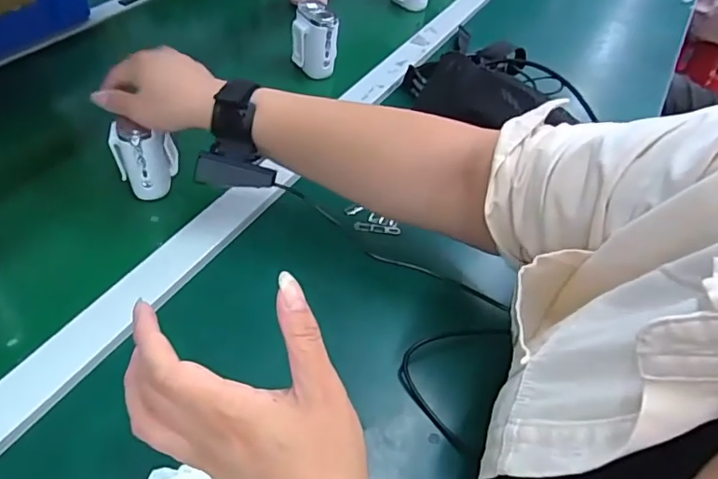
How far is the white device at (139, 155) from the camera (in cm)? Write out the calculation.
Endpoints: (143, 129), (143, 201)
Physical size ~ 7.0 cm
Apparent size = 201 - 129 = 72 px
Focal length ~ 520 px
Depth = focal length * physical size / apparent size = 520 * 7.0 / 72 = 50.6 cm
